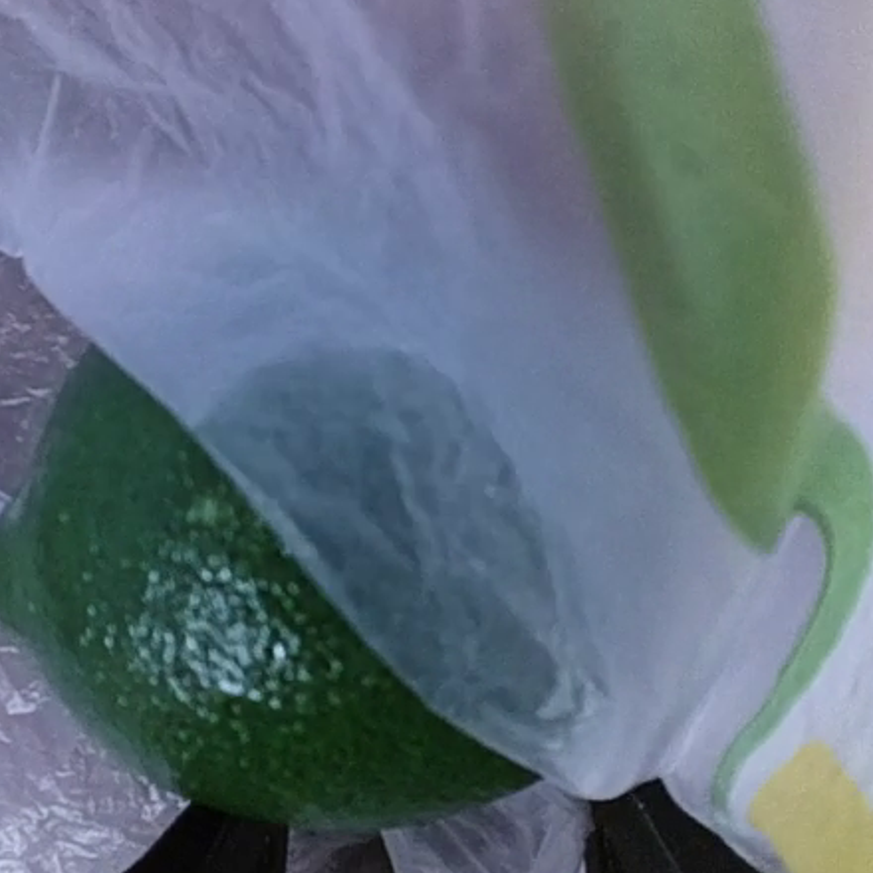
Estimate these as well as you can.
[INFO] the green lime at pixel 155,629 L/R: Left
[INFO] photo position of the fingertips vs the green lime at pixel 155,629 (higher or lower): Lower
